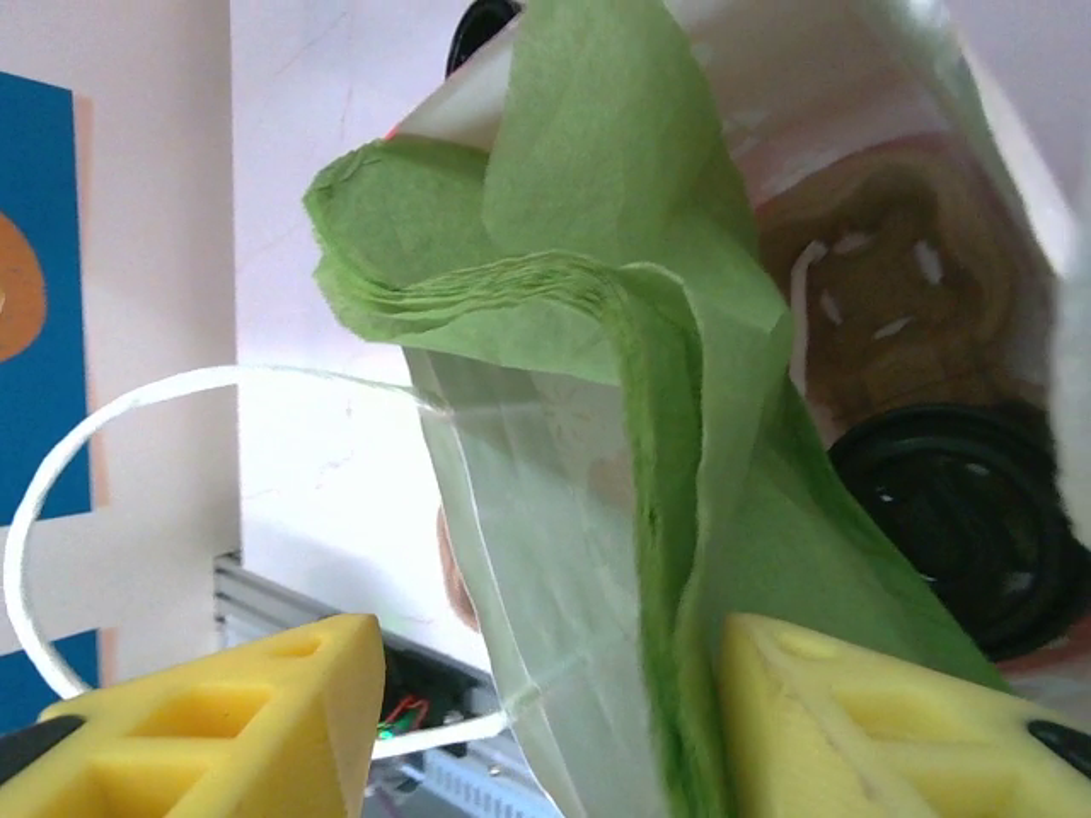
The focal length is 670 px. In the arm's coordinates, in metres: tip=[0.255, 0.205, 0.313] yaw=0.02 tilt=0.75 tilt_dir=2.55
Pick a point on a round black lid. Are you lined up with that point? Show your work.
Round black lid: at (952, 481)
Going straight down, the gripper lands at: (853, 482)
Offset right in the image ≈ 0.029 m
Offset up in the image ≈ 0.003 m
Image right, in the arm's axes = (cos(yaw), sin(yaw)) = (cos(0.02), sin(0.02)) = (1.000, 0.020)
Image up, in the arm's axes = (-sin(yaw), cos(yaw)) = (-0.020, 1.000)
Move = offset right · image right + offset up · image up = 0.029 · (1.000, 0.020) + 0.003 · (-0.020, 1.000) = (0.029, 0.004) m
Goal = tip + move = (0.255, 0.205) + (0.029, 0.004) = (0.284, 0.209) m
Distance to move = √(0.029² + 0.004²) = 0.029 m
Lined up (within 0.02 m)? 0.029 ≥ 0.02, so no
